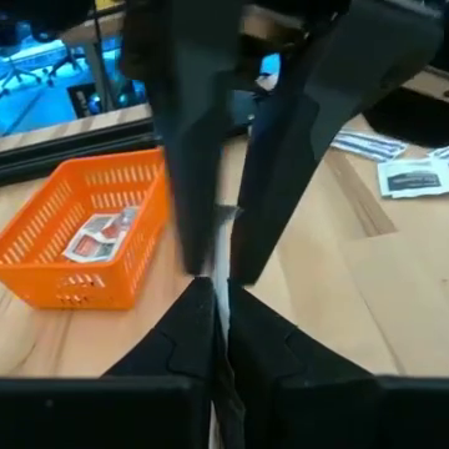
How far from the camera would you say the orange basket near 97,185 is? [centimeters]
40.3 cm
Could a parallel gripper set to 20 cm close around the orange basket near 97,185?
yes
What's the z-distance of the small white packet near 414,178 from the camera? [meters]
0.340 m
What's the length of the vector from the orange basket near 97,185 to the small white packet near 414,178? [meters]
0.287 m
